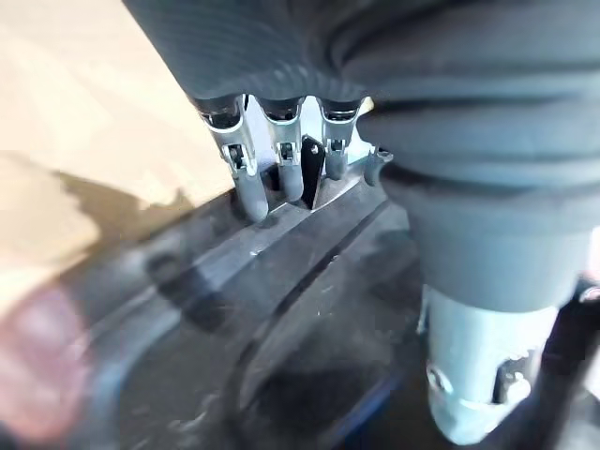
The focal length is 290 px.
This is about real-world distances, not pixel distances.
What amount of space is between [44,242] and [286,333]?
9.4 centimetres

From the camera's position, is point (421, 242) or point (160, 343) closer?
point (421, 242)

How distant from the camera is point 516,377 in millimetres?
69

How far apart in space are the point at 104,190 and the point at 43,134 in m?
0.03

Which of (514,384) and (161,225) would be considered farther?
(161,225)

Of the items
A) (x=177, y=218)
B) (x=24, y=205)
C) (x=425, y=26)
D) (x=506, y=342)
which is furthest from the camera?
(x=177, y=218)

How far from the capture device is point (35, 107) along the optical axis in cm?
10.5

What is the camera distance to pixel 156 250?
122mm

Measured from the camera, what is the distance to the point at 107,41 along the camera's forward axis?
0.394 ft

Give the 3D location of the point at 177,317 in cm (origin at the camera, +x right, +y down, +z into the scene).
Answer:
(-5.1, 3.0, 11.6)

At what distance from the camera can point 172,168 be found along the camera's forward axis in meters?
0.13

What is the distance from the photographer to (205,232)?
0.440ft

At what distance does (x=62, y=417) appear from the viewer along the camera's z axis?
0.09m

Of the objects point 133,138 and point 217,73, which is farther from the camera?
point 133,138

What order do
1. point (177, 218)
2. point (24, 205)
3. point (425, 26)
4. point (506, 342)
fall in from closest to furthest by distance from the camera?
point (425, 26)
point (506, 342)
point (24, 205)
point (177, 218)

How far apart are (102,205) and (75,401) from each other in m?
0.07

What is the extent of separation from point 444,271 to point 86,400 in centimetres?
11.5

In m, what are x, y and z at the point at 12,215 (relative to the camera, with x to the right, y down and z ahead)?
(-0.099, -0.009, 0.098)

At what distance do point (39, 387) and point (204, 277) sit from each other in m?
0.06

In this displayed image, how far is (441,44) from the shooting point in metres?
0.04

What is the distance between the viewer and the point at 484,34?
39mm

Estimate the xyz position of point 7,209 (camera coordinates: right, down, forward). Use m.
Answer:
(-0.100, -0.011, 0.098)

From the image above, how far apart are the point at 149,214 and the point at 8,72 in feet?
0.21
